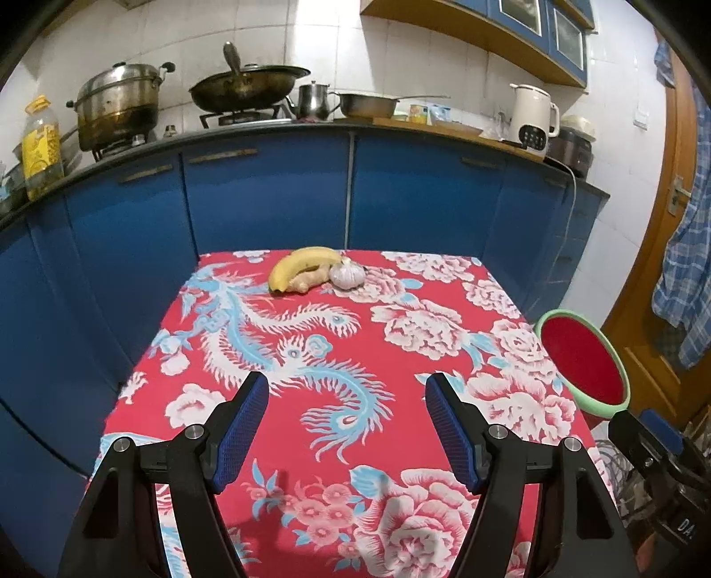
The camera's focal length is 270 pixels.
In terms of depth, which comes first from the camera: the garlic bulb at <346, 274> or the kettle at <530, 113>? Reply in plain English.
the garlic bulb
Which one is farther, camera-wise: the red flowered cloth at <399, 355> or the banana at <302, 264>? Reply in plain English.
Probably the banana.
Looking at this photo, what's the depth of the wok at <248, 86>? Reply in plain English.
Around 19.4 inches.
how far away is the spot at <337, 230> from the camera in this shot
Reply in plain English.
Roughly 26.0 inches.
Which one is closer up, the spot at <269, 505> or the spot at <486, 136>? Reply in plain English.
Should be the spot at <269, 505>.
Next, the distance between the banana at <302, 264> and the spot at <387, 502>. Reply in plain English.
Close to 14.2 inches.
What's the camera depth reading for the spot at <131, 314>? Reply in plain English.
Roughly 24.4 inches from the viewpoint.
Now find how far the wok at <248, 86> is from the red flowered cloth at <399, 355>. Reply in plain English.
Roughly 27.7 inches.
